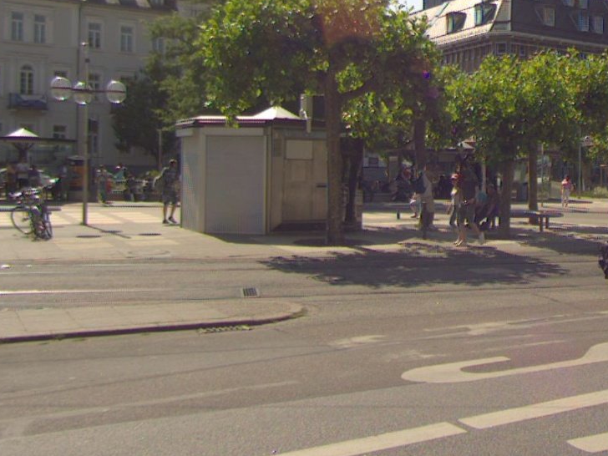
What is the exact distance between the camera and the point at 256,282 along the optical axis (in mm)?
13382

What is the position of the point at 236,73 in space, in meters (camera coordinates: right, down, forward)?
(-1.35, -3.09, 17.53)

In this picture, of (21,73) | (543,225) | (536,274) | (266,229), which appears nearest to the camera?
(536,274)

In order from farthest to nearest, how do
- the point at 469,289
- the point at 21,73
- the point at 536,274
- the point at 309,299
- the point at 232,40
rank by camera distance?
the point at 21,73 → the point at 232,40 → the point at 536,274 → the point at 469,289 → the point at 309,299

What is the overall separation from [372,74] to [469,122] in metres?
4.29

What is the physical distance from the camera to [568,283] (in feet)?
42.1

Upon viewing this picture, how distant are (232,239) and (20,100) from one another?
1980 inches

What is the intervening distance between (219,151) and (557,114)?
8410 millimetres

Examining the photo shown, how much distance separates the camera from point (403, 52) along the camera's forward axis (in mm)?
17922

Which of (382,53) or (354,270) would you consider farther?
(382,53)

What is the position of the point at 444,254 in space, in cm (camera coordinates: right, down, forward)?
(287, 53, 1674)

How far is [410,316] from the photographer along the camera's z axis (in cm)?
960

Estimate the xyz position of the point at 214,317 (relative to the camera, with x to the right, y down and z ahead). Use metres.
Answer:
(-0.96, 0.96, 9.81)

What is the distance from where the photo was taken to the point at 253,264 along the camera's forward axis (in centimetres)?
1549

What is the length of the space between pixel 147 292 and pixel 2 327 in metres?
3.30

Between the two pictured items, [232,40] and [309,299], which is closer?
[309,299]

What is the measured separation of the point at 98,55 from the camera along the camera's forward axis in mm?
68503

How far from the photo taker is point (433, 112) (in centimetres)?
1799

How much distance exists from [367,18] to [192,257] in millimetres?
6042

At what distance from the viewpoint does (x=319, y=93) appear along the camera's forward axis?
60.9 feet

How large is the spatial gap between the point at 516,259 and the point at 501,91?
5.83 m

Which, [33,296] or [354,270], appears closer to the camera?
[33,296]

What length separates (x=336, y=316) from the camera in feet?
32.3
